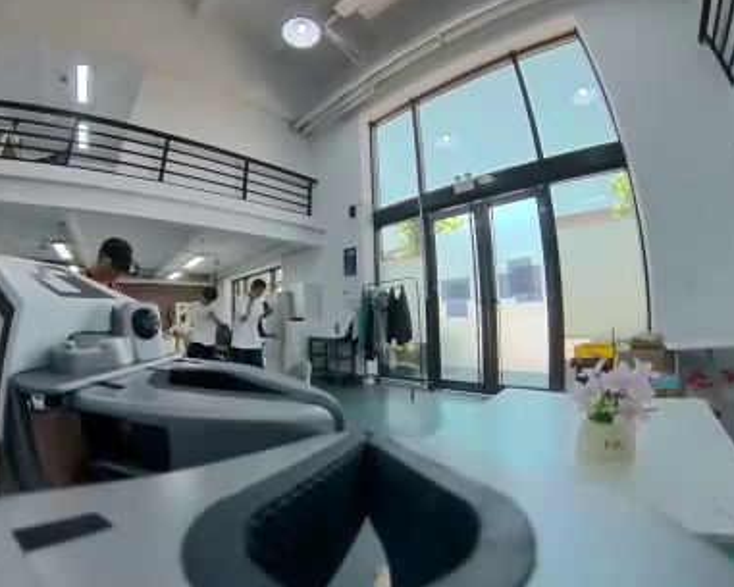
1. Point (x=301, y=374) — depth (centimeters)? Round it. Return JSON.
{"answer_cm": 164}
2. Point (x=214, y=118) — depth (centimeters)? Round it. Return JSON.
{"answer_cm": 375}
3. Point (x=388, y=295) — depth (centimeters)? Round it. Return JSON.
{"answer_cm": 390}
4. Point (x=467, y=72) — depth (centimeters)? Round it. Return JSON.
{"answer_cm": 339}
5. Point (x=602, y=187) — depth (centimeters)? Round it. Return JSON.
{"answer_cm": 250}
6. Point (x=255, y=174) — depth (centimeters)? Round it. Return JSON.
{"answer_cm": 418}
